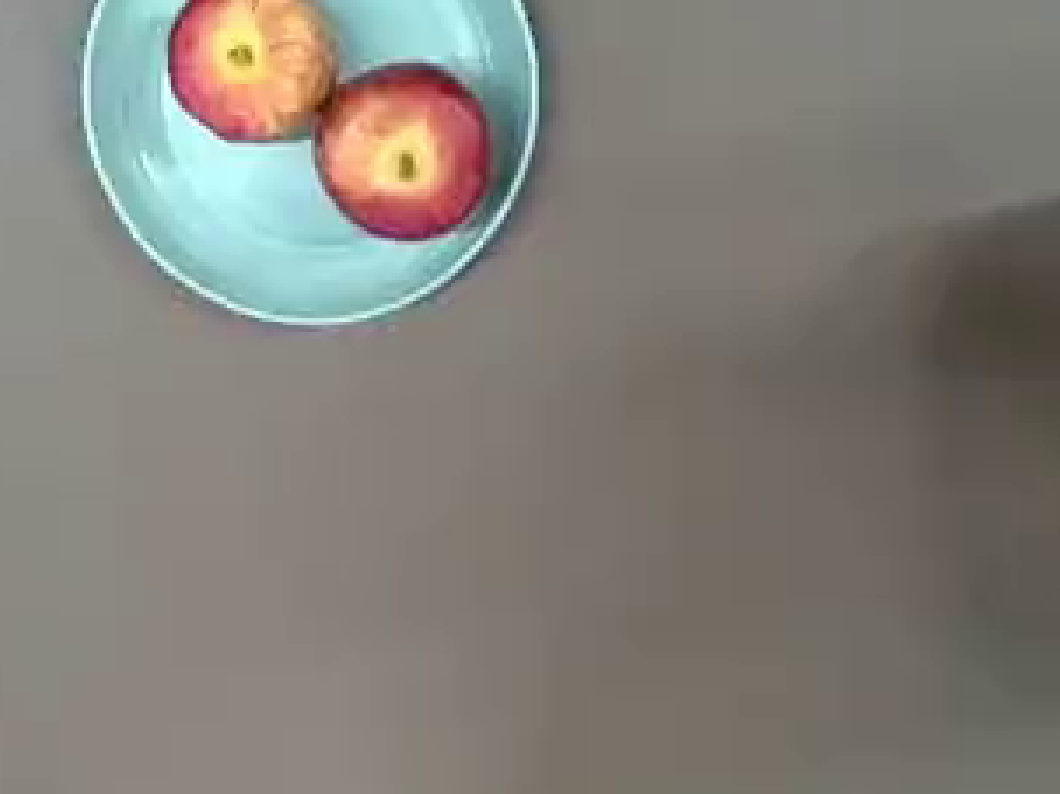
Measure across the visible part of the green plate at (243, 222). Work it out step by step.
Actual size ≈ 19.9 cm
Opposite edges: (82, 90), (536, 90)
Apparent size = 536 − 82 = 454 px
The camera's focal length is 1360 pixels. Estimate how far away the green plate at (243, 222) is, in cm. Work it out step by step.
Depth = focal length × actual size ÷ apparent size = 1360 × 19.9 ÷ 454 = 59.6 cm
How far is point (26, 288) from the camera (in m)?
0.635
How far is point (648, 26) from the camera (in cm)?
60.5
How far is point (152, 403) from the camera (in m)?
0.647
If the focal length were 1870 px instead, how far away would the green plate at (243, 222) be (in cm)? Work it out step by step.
Depth = focal length × actual size ÷ apparent size = 1870 × 19.9 ÷ 454 = 82.0 cm
